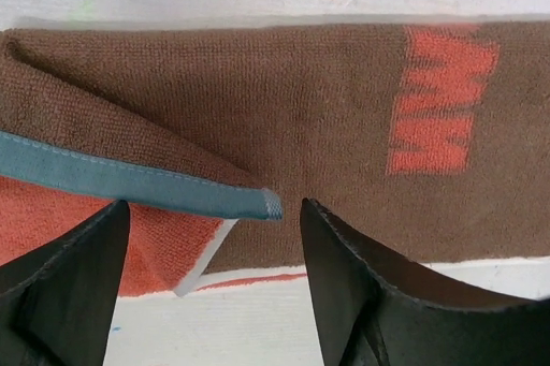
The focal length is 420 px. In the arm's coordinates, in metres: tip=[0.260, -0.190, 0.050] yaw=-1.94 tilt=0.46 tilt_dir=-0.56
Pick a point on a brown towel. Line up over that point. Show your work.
Brown towel: pixel (318, 113)
Going straight down, the gripper lands at: (214, 197)
Error right in the picture ≈ 0.044 m
Error up in the picture ≈ 0.022 m
Picture right, in the arm's axes = (cos(yaw), sin(yaw)) = (cos(-1.94), sin(-1.94)) = (-0.361, -0.933)
Picture up, in the arm's axes = (-sin(yaw), cos(yaw)) = (0.933, -0.361)
Move = error right × picture right + error up × picture up = 0.044 × (-0.361, -0.933) + 0.022 × (0.933, -0.361) = (0.005, -0.049) m
Target = tip + move = (0.260, -0.190) + (0.005, -0.049) = (0.265, -0.239) m
Length of the move = √(0.005² + (-0.049)²) = 0.049 m
Lined up before moving (within 0.02 m)? 0.049 ≥ 0.02, so no
